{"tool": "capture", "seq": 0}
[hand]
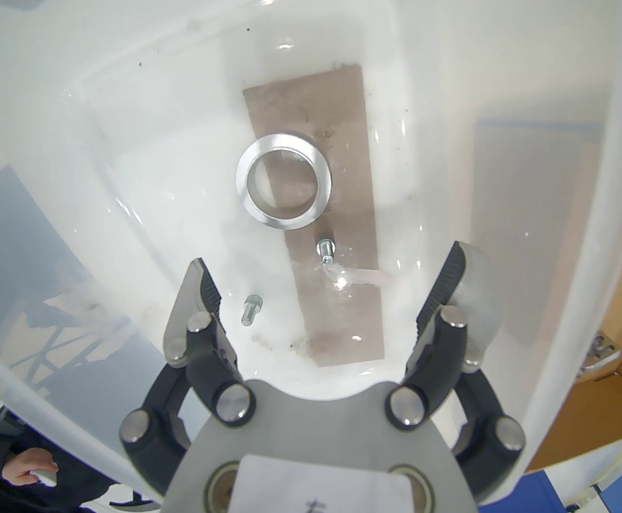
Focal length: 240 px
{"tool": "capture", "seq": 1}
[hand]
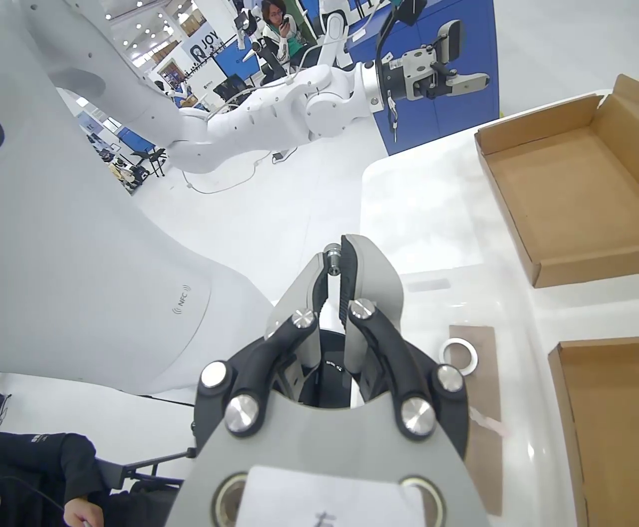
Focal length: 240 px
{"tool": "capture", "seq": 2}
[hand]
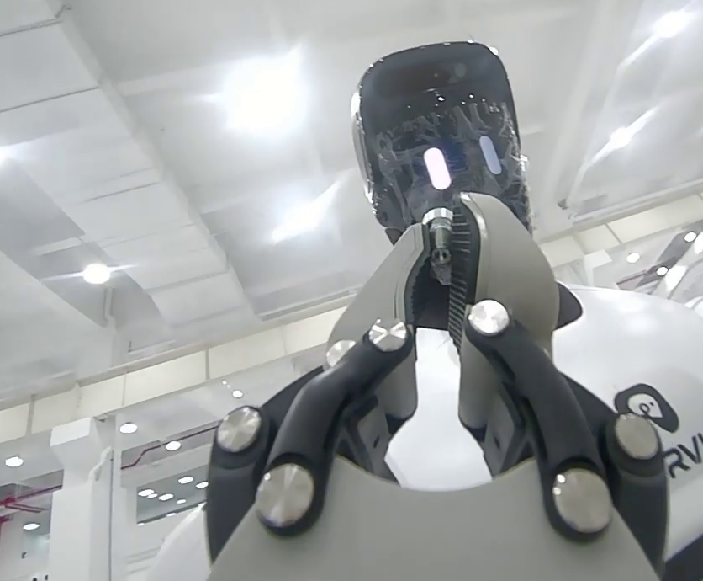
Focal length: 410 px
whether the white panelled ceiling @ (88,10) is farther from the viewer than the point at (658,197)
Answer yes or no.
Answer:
no
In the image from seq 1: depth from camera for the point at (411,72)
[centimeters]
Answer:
34.9
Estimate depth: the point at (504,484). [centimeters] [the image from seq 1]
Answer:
24.7
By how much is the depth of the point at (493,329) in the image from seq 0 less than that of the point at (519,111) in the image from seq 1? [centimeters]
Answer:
138.0
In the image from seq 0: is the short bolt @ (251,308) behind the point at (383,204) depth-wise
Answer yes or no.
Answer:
yes
